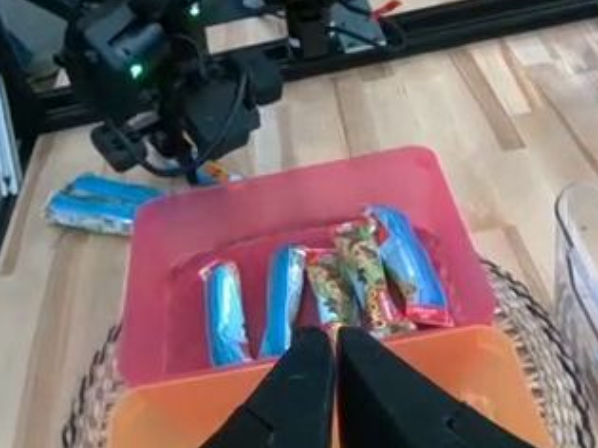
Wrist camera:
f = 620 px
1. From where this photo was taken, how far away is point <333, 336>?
around 17.4 inches
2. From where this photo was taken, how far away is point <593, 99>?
around 25.0 inches
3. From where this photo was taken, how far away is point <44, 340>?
around 20.8 inches
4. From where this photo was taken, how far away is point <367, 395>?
around 3.2 inches
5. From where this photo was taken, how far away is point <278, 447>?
around 2.5 inches
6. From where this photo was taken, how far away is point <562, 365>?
around 16.9 inches
